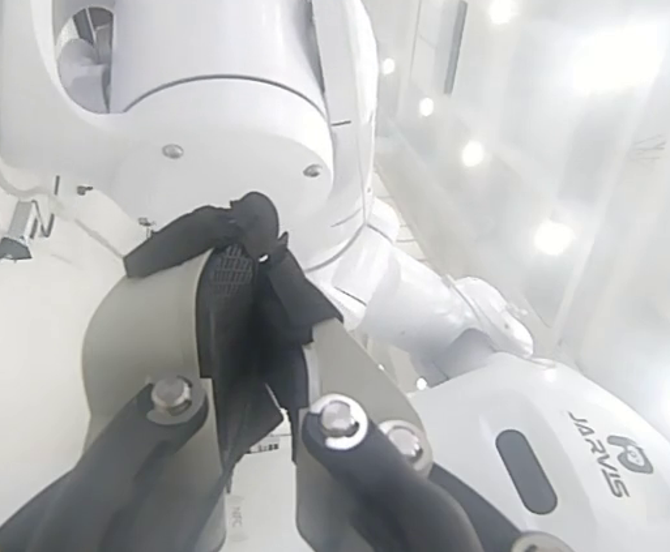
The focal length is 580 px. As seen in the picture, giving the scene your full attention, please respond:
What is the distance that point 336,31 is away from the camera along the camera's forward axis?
0.618 feet

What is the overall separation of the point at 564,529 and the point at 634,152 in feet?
15.278

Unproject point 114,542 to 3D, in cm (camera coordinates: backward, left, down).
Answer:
(-7.2, 2.9, 3.4)

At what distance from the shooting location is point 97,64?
0.184 meters

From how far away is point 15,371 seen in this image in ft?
7.414

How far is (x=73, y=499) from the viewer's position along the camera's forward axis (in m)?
0.074

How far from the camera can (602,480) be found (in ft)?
1.484

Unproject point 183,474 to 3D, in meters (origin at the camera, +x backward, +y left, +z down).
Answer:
(-0.086, 0.023, 0.030)

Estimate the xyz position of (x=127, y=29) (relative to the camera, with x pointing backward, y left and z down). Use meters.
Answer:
(-0.177, 0.067, -0.078)

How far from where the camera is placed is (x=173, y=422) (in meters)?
0.086

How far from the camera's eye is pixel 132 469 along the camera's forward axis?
78 millimetres

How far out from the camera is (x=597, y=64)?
15.318 ft

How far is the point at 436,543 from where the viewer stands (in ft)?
0.246
